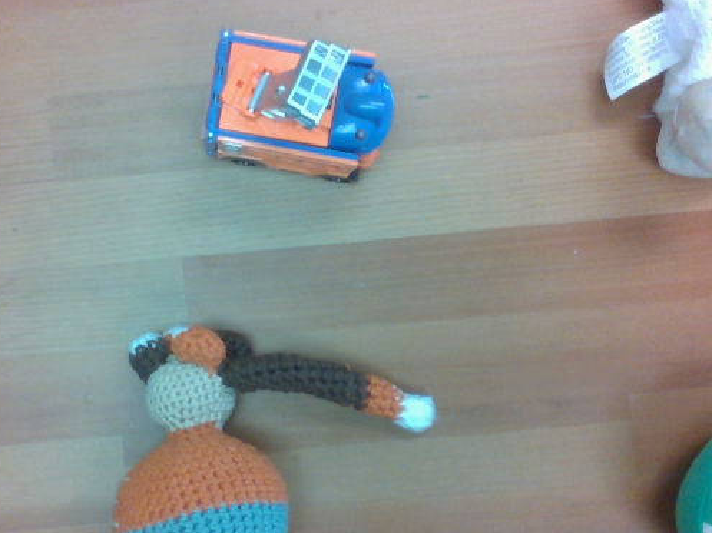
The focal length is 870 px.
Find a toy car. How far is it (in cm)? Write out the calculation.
Pixel: (297, 106)
Edge pixels: (212, 90), (391, 122)
Size in the image = sqrt((391 - 212)^2 + (122 - 90)^2) = 182 px
Real size ≈ 8.2 cm
Depth = focal length * real size / size in the image = 870 * 8.2 / 182 = 39.2 cm
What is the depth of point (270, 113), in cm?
38.5
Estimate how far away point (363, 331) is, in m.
0.443
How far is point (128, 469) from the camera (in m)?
0.442
